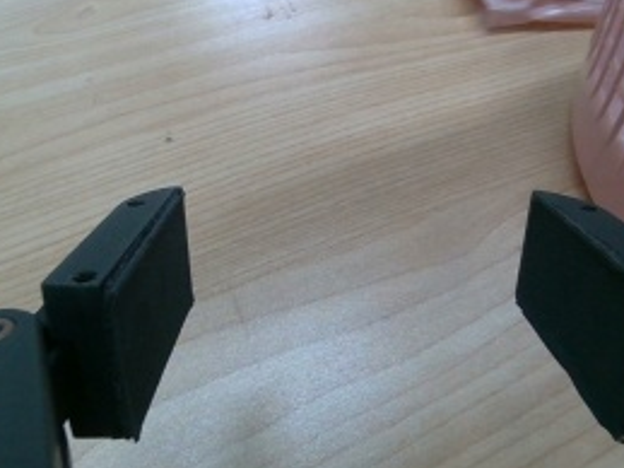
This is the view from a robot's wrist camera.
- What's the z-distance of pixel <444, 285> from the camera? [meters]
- 0.162 m
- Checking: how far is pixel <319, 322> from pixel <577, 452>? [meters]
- 0.078 m
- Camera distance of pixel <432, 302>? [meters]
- 0.160 m
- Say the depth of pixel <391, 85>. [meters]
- 0.207 m
